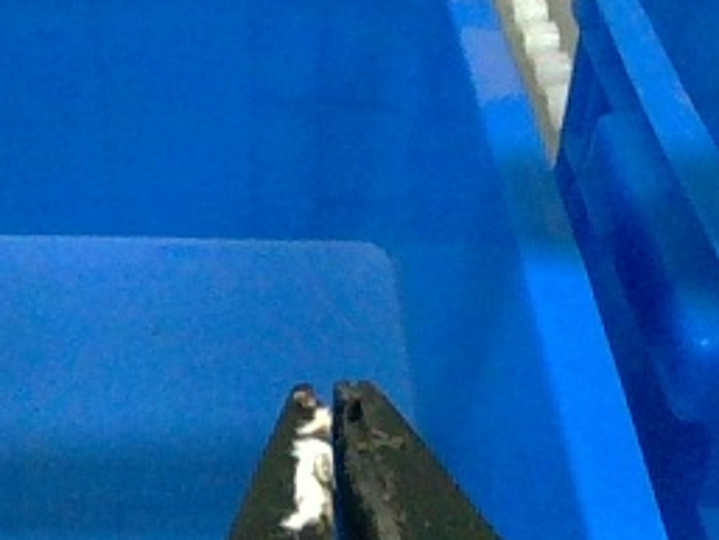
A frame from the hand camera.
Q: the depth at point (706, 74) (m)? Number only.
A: 0.475
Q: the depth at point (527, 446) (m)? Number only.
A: 0.280
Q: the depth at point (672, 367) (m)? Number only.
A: 0.300
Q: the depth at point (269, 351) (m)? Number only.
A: 0.477
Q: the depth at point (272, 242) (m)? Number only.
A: 0.521
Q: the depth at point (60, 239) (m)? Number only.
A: 0.513
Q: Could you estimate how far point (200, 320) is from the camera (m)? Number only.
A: 0.486
